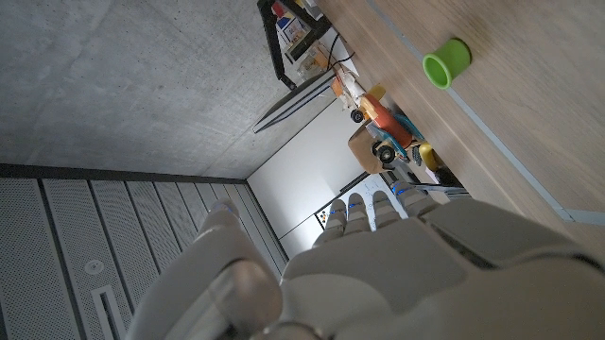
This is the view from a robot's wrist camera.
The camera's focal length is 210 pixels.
<question>distance from pixel (239, 126) to the green cup at pixel (447, 62), in feet? Number only.</question>
<answer>6.0</answer>
<question>distance from pixel (172, 77) to pixel (314, 210), in feet? Number only.</question>
<answer>5.9</answer>
<question>distance from pixel (328, 109) to pixel (492, 105), in feet? Number only.</question>
<answer>7.8</answer>
<question>distance from pixel (496, 184) to pixel (316, 45), in feet? Number only.</question>
<answer>4.0</answer>
<question>I'd like the distance from the camera to pixel (314, 210). (in feet) Number only.</question>
<answer>8.3</answer>
<question>the camera and pixel (239, 126) more than 4.2 feet apart?</question>
<answer>yes</answer>
